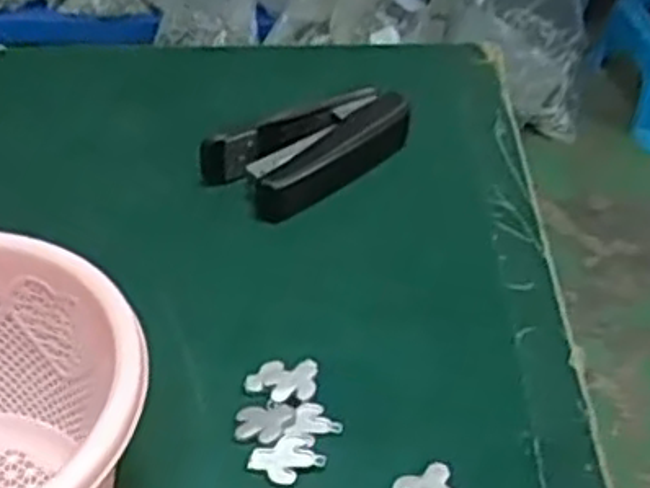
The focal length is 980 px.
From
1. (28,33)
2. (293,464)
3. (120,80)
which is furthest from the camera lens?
(28,33)

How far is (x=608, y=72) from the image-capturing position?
2.613 meters

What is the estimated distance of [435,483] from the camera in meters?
0.379

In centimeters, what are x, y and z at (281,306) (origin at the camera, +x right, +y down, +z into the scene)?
(-2.0, 2.9, 45.9)

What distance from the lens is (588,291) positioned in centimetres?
163.3

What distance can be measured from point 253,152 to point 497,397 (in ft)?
0.625

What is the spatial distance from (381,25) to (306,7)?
162 millimetres

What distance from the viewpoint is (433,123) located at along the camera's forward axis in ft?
1.906

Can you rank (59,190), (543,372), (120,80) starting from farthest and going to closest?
(120,80) > (59,190) > (543,372)

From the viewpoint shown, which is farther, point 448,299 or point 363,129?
point 363,129

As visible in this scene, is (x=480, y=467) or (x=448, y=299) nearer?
(x=480, y=467)

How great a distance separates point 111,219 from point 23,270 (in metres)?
0.161

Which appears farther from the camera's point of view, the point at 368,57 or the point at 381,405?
the point at 368,57

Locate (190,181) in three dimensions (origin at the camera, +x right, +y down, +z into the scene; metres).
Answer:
(-0.074, -0.034, 0.535)

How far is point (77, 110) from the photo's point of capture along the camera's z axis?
59.4cm

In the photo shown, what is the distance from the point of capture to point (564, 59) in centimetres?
213.9

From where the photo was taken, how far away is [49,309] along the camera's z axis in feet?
1.185

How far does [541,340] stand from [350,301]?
89mm

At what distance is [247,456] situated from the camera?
39.0cm

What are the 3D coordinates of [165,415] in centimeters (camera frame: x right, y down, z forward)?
(-6.7, 7.2, 40.5)

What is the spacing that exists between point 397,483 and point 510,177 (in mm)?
219

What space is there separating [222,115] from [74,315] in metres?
0.257

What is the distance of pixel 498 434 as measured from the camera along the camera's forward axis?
1.316ft
